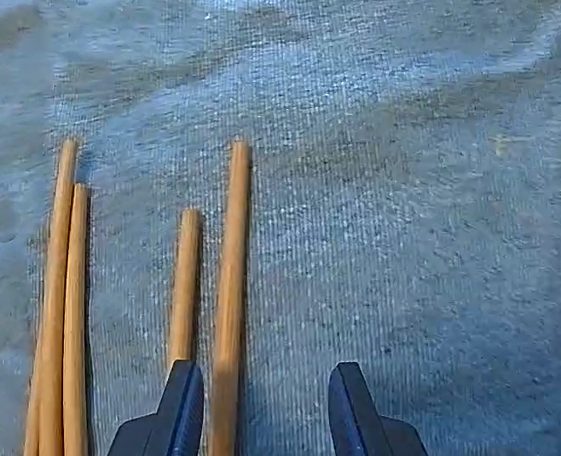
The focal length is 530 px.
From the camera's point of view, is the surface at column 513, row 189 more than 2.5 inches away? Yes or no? yes
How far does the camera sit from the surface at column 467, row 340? The camera is 5.2 inches from the surface at column 467, row 340.
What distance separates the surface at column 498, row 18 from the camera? Around 5.9 inches.
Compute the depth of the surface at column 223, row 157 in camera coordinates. That's 6.2 inches.
